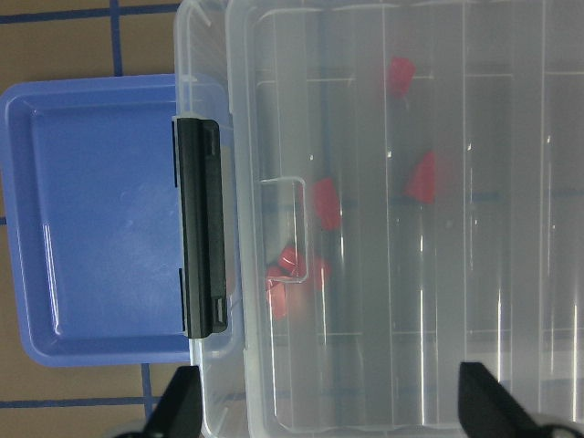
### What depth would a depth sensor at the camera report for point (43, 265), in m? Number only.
0.513

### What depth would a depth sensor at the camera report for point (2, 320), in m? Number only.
0.522

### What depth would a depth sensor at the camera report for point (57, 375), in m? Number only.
0.530

